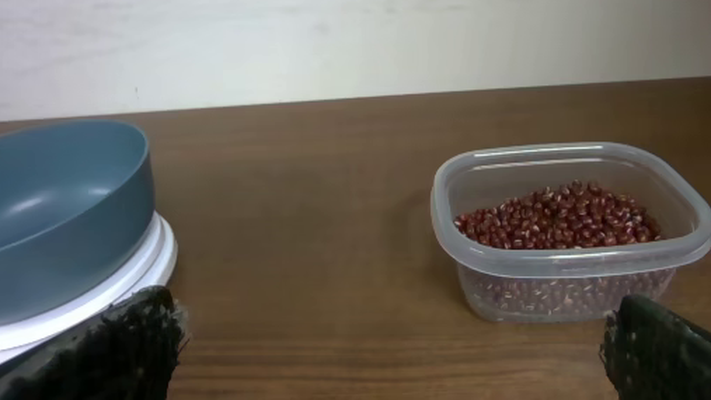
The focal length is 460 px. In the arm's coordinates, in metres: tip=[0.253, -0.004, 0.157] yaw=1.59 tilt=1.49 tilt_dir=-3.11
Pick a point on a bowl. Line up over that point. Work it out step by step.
Bowl: at (52, 181)
Where the gripper would land: below the picture
Error right in the picture: about -0.287 m
Error up in the picture: about 0.232 m
Picture right, in the arm's axes = (cos(yaw), sin(yaw)) = (cos(1.59), sin(1.59)) = (-0.019, 1.000)
Picture up, in the arm's axes = (-sin(yaw), cos(yaw)) = (-1.000, -0.019)
Move = error right * picture right + error up * picture up = -0.287 * (-0.019, 1.000) + 0.232 * (-1.000, -0.019) = (-0.227, -0.291) m
Target = tip + move = (0.253, -0.004) + (-0.227, -0.291) = (0.026, -0.295) m
Length of the move = sqrt((-0.227)^2 + (-0.291)^2) = 0.369 m
Already lined up (within 0.02 m)? 0.369 >= 0.02, so no
